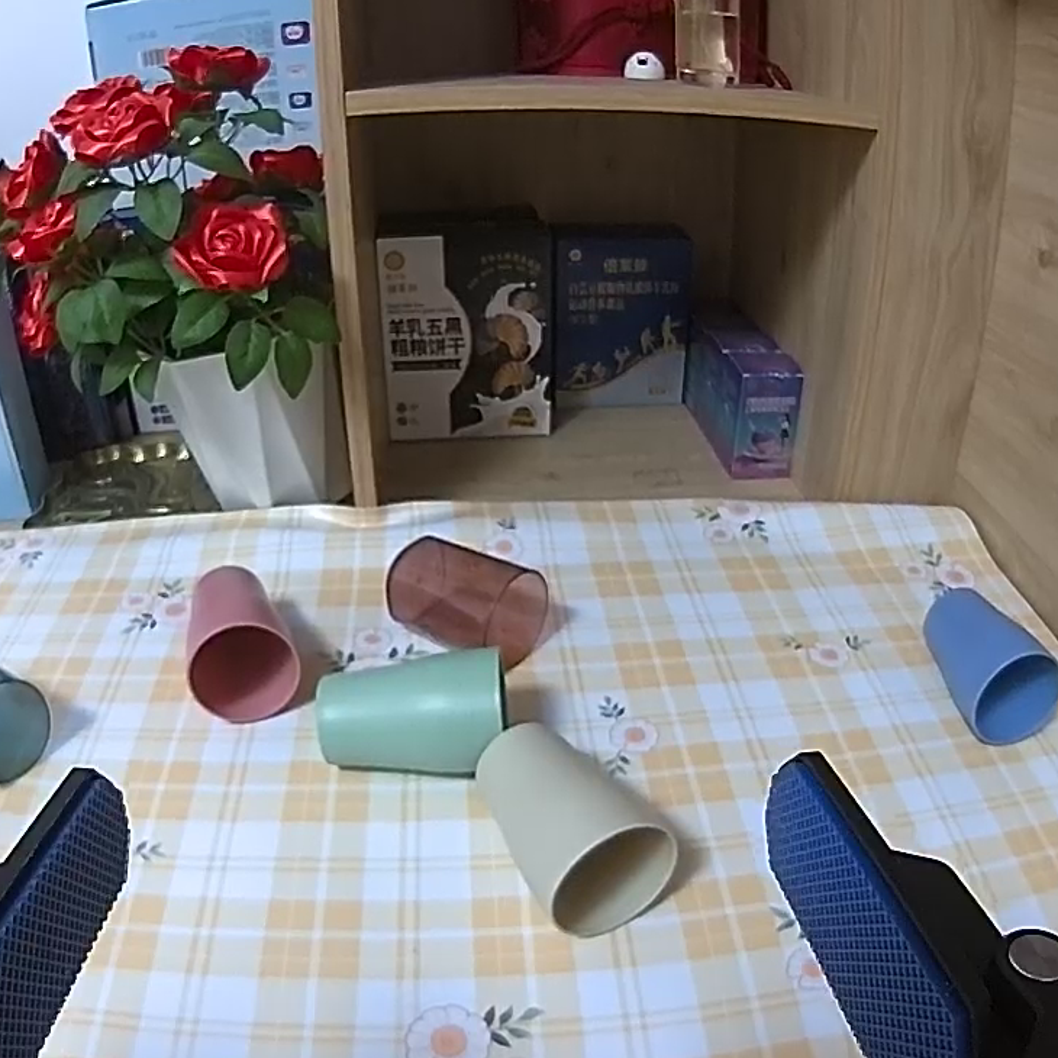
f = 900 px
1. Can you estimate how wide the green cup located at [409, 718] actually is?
approximately 6.3 centimeters
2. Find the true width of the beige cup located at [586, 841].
approximately 6.2 centimeters
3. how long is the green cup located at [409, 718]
approximately 10.6 centimeters
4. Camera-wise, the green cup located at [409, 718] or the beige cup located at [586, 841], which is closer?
the beige cup
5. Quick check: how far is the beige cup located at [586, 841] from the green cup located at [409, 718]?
approximately 13.5 centimeters
